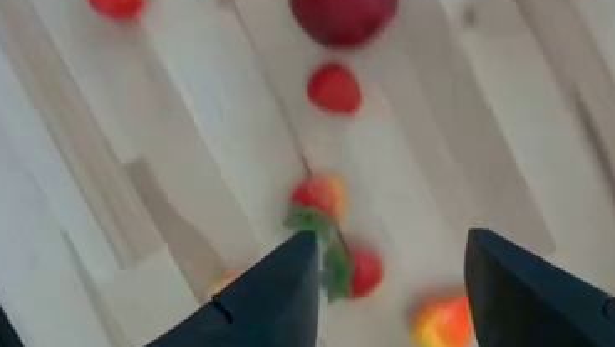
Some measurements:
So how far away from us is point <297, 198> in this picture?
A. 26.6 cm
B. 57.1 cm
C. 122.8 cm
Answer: A.
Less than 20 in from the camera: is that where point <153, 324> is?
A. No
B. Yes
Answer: B.
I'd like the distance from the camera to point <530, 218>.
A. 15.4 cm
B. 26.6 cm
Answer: B.
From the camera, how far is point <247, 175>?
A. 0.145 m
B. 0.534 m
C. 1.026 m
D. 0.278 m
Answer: D.
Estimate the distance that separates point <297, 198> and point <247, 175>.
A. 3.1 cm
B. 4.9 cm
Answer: A.
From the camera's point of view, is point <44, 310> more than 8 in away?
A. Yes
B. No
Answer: A.
